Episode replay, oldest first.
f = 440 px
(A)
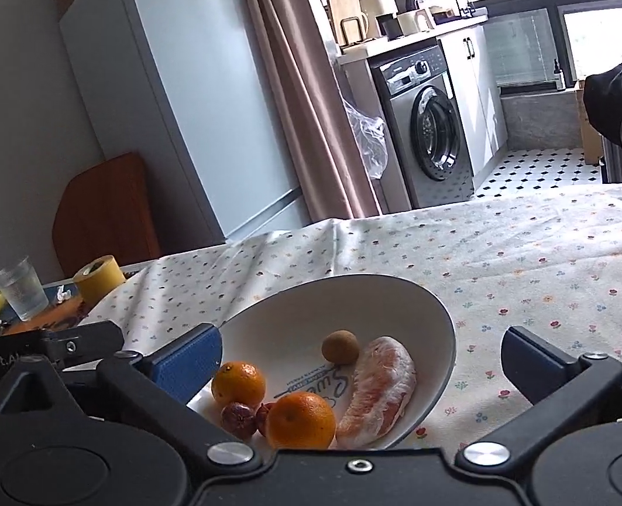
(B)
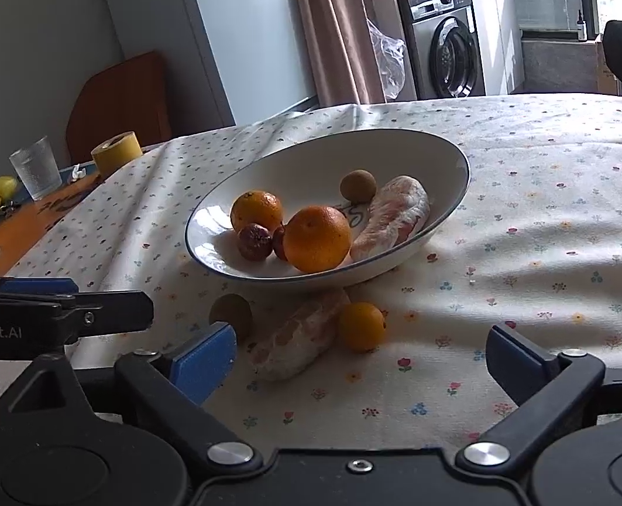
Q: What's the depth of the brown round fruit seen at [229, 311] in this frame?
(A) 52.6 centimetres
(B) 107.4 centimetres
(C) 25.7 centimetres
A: (C)
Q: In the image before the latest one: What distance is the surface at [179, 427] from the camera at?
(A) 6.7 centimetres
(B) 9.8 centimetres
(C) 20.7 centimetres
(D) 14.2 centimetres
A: (A)
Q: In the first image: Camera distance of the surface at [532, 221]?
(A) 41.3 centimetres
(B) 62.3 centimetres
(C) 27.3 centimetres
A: (A)
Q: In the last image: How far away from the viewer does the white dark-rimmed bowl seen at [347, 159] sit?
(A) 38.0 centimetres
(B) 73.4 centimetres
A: (A)
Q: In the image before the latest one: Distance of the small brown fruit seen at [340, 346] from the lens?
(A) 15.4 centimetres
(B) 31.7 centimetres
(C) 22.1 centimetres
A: (B)
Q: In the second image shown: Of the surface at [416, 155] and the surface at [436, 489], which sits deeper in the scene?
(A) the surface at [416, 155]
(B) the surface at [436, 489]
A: (A)
